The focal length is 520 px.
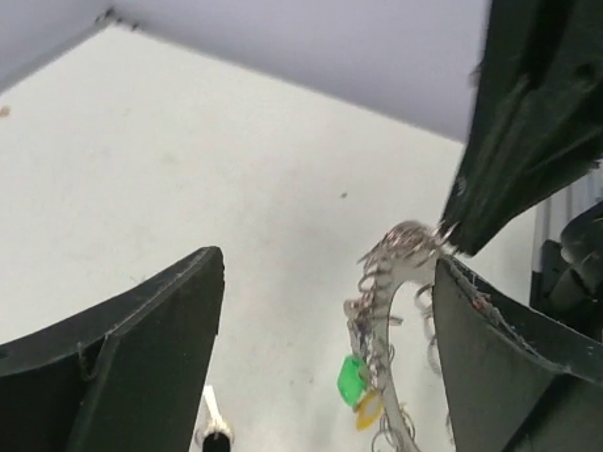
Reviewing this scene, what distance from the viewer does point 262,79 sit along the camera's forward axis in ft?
2.552

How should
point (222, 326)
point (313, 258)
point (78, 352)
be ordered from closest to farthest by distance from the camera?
point (78, 352) < point (222, 326) < point (313, 258)

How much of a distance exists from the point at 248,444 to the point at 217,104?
18.12 inches

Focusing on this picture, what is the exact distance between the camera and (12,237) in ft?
1.768

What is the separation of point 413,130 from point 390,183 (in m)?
0.127

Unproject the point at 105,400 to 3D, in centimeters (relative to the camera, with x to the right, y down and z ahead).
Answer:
(-3.0, 2.7, 8.3)

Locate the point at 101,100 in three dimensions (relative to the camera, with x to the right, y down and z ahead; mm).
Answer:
(-264, -167, 700)

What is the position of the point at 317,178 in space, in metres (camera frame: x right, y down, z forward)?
(0.021, -0.061, 0.648)

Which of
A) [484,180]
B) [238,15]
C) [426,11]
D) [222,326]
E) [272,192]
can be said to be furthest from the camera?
[238,15]

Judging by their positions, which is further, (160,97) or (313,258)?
(160,97)

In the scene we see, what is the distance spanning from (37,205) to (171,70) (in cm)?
30.0

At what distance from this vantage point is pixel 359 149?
0.696 meters

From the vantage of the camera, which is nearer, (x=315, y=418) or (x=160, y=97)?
(x=315, y=418)

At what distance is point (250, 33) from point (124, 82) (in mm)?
210

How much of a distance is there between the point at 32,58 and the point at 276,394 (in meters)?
0.611

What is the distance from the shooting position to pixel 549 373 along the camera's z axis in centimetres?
6.5

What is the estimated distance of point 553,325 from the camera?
91 millimetres

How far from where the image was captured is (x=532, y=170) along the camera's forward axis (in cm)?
19.5

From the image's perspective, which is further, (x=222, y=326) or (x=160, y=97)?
(x=160, y=97)

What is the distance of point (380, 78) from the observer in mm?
777

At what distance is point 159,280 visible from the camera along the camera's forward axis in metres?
0.119

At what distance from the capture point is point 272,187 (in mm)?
628

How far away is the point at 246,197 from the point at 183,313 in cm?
49.7
